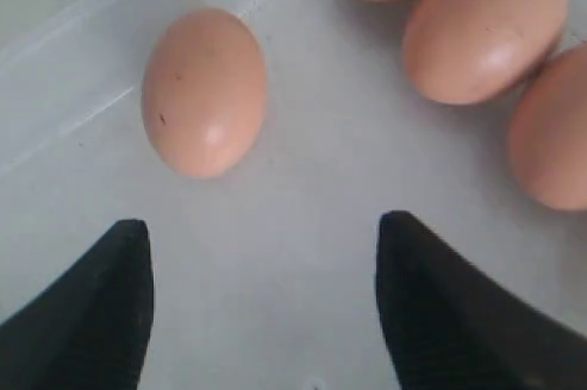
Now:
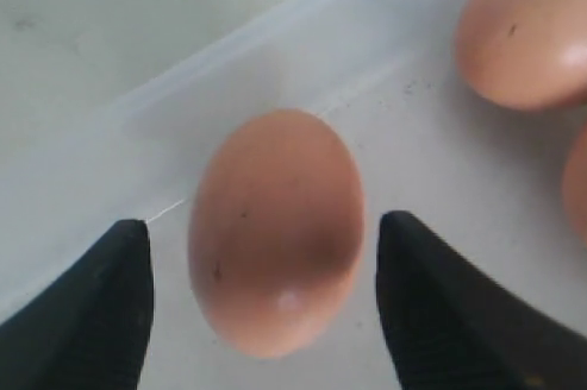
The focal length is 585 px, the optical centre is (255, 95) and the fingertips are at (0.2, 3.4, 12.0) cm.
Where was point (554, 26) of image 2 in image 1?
out of view
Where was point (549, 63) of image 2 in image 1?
out of view
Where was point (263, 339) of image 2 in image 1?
[198, 162]
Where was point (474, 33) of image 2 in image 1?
out of view
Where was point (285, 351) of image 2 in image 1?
[214, 170]
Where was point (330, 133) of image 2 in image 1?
[242, 26]
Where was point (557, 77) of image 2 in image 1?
out of view
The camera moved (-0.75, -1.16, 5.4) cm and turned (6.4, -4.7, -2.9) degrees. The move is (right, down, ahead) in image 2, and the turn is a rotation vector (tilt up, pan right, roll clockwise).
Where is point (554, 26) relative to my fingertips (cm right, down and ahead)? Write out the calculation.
In image 1: out of view, so can't triangulate
Depth ≈ 13.6 cm
Right of the camera = (x − centre x) × depth / focal length = (554 − 255) × 13.6 / 585 = 7.0 cm
Down from the camera = (y − centre y) × depth / focal length = (26 − 95) × 13.6 / 585 = -1.6 cm
Offset = (right, down, depth) − fingertips = (7.0, -1.6, 13.6) − (0.2, 3.4, 12.0) = (6.8, -5.0, 1.6) cm
Between the fingers? no
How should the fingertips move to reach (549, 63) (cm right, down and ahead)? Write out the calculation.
In image 1: out of view, so can't triangulate
Depth ≈ 13.3 cm
Right of the camera = (x − centre x) × depth / focal length = (549 − 255) × 13.3 / 585 = 6.7 cm
Down from the camera = (y − centre y) × depth / focal length = (63 − 95) × 13.3 / 585 = -0.7 cm
Offset = (right, down, depth) − fingertips = (6.7, -0.7, 13.3) − (0.2, 3.4, 12.0) = (6.5, -4.1, 1.3) cm
Between the fingers? no
